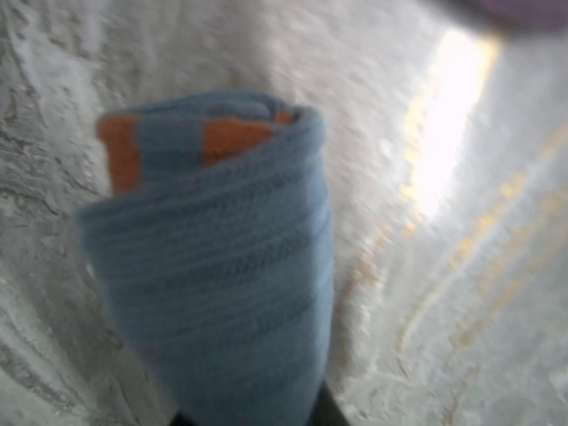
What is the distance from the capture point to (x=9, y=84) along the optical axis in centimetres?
6.9

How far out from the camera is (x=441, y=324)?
0.084 m

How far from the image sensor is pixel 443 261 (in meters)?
0.074

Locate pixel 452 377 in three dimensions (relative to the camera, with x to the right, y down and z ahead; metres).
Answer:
(0.059, 0.055, 0.094)

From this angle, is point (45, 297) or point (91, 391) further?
point (91, 391)

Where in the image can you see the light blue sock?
(216, 240)

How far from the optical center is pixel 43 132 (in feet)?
0.245

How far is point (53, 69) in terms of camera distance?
6.5 cm

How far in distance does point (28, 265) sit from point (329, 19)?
0.165 m

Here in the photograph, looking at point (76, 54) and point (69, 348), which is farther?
point (69, 348)

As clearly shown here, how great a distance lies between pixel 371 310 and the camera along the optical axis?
0.086m

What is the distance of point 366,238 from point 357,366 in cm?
5.6

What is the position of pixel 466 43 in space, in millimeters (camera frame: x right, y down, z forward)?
(37, -33, 51)

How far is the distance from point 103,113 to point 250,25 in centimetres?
5.1

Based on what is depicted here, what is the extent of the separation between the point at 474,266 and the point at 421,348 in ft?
0.115

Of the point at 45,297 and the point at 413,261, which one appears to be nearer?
the point at 413,261

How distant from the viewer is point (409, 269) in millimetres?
77

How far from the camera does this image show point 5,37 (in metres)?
0.062
